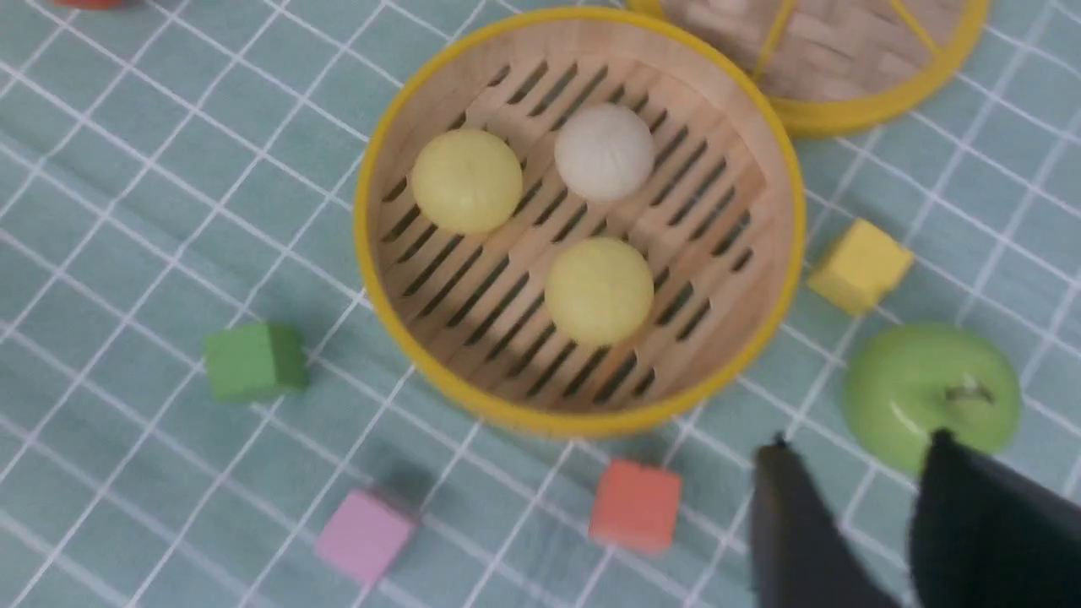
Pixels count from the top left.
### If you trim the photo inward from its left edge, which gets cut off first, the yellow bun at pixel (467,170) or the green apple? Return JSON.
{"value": "the yellow bun"}

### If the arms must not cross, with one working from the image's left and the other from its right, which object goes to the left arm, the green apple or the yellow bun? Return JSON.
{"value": "the yellow bun"}

